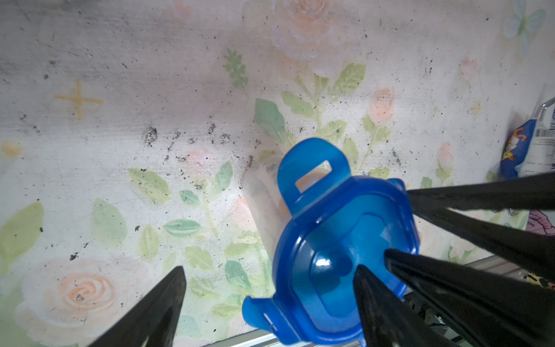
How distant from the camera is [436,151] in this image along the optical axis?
31.4cm

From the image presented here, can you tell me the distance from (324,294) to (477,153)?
0.428 meters

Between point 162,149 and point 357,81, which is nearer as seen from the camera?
point 162,149

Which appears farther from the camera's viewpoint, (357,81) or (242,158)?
(357,81)

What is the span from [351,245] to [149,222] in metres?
0.194

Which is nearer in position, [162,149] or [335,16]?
[162,149]

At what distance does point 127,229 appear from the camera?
19.5 cm

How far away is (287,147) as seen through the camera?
233 millimetres

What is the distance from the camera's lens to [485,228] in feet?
0.353

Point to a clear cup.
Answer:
[261, 204]

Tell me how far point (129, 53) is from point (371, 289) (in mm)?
239

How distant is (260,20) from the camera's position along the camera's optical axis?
0.665 ft

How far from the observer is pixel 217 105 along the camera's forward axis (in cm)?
20.3

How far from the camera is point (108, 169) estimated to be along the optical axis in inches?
7.16

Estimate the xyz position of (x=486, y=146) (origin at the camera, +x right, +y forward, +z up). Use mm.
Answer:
(391, 353, 37)

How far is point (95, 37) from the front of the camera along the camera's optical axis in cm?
16.5

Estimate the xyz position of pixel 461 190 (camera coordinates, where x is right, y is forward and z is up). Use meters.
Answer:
(0.103, 0.105, -0.011)

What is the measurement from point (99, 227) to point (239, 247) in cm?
14.0
